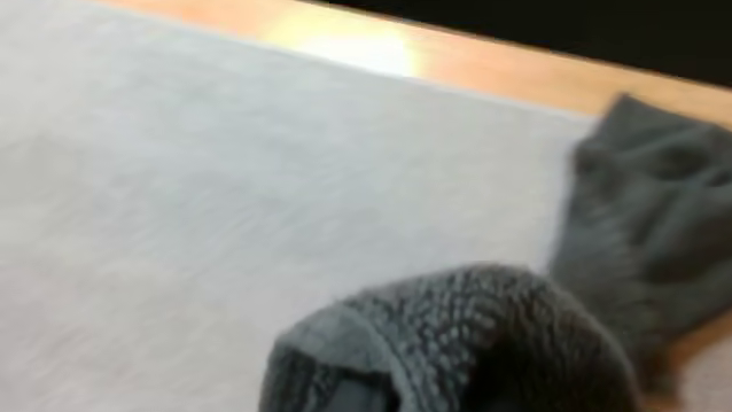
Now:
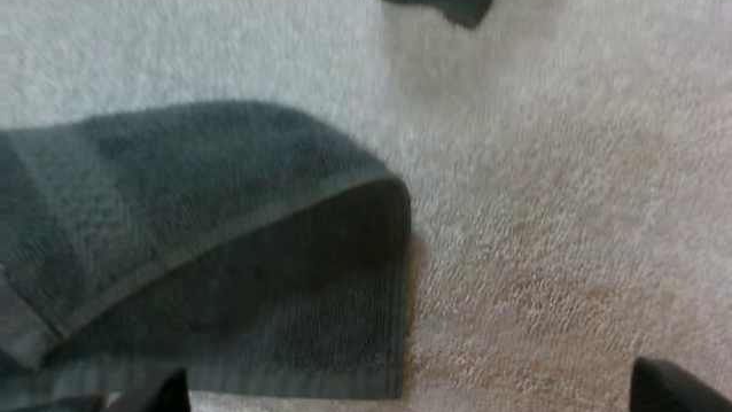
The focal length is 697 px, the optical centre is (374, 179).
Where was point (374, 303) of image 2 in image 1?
out of view
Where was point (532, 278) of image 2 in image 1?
out of view
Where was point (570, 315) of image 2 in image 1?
out of view
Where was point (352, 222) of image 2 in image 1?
out of view
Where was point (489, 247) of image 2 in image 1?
out of view
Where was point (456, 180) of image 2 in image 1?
out of view
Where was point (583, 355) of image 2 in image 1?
out of view
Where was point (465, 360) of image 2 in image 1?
out of view
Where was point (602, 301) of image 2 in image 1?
out of view
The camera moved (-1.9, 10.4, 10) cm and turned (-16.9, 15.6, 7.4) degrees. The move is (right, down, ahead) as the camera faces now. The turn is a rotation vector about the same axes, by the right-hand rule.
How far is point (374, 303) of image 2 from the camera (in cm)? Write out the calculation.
In image 1: out of view, so can't triangulate
Depth by eye ≈ 32.8 cm
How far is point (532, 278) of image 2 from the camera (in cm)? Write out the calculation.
In image 1: out of view, so can't triangulate
Depth by eye ≈ 33.5 cm
